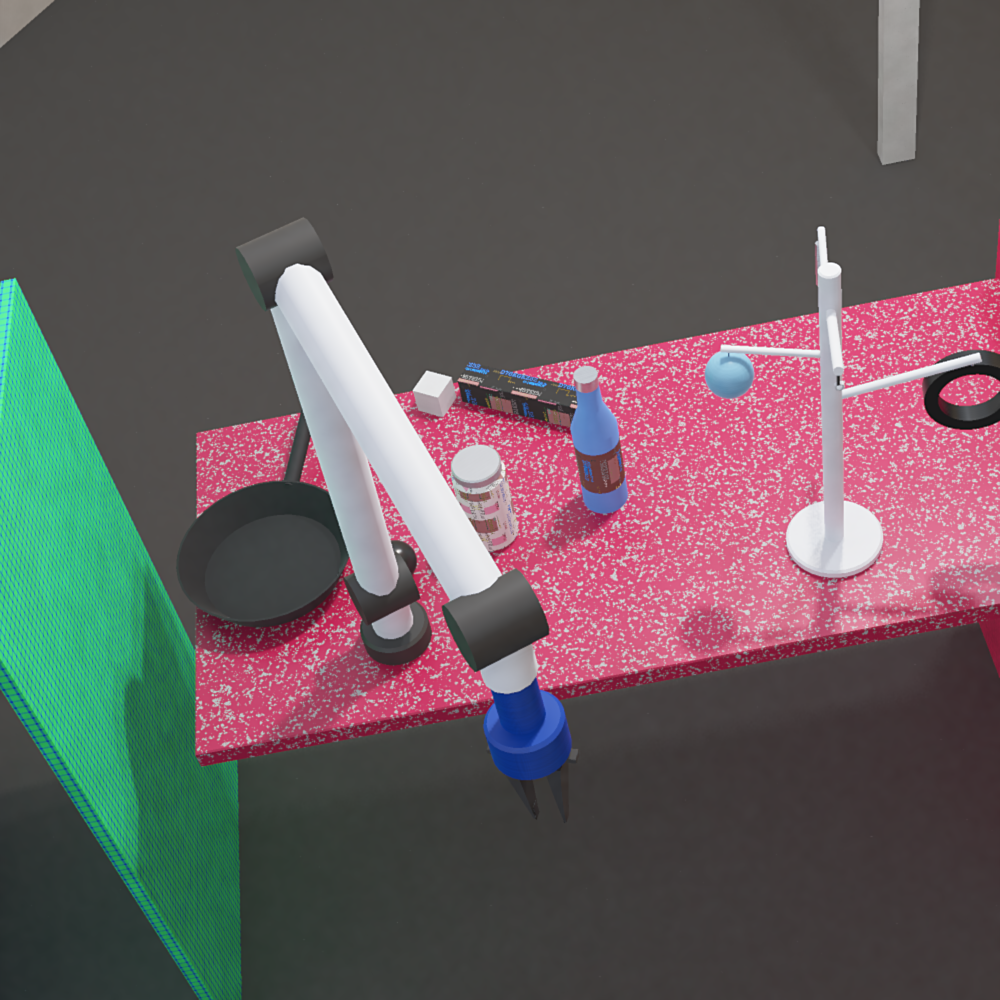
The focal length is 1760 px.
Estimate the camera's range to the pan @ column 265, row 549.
2.37 m
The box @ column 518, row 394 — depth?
2.44 m
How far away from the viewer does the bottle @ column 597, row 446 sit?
2.23 m
